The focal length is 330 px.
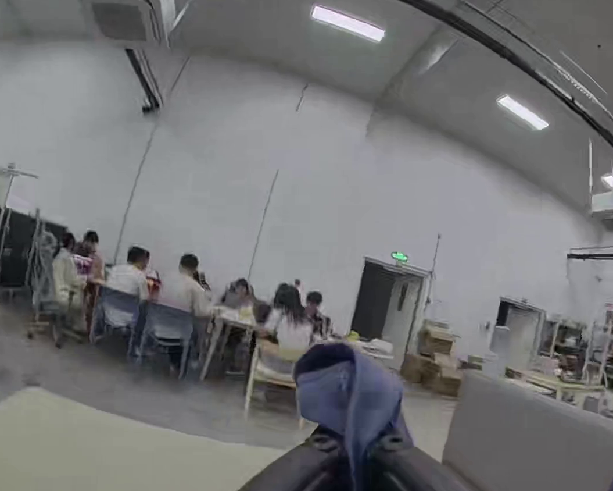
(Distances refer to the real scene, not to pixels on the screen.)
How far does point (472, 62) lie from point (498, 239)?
172.04 inches

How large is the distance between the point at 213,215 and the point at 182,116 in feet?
7.053

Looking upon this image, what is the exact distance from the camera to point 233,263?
5.991 m

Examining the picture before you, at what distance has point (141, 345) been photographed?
289.6 cm

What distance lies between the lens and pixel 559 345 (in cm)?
690.4

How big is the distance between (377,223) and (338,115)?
2.430m

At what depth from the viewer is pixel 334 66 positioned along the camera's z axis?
598.2 cm

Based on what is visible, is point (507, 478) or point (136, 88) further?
point (136, 88)

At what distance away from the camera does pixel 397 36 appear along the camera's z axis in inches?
185.93

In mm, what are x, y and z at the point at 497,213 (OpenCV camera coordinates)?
(4636, -879, 7209)

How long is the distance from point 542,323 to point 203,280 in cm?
848.8

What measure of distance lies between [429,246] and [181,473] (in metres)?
6.665

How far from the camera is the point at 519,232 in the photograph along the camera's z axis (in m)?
7.319

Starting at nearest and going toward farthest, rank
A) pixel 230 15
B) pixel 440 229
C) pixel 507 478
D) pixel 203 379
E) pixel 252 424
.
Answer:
pixel 507 478 → pixel 252 424 → pixel 203 379 → pixel 230 15 → pixel 440 229

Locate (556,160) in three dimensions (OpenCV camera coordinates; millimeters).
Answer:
(5894, -2258, 6290)

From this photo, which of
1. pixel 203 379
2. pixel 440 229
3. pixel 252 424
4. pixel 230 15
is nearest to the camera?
pixel 252 424

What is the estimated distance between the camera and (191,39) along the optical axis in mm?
5862

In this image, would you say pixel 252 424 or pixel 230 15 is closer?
pixel 252 424

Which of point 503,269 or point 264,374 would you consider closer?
point 264,374

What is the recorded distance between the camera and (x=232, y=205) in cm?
609.7

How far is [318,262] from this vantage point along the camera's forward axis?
628.5 cm

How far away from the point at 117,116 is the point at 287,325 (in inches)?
228.92

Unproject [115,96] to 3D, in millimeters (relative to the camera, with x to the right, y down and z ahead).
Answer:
(-4039, -3136, 5859)
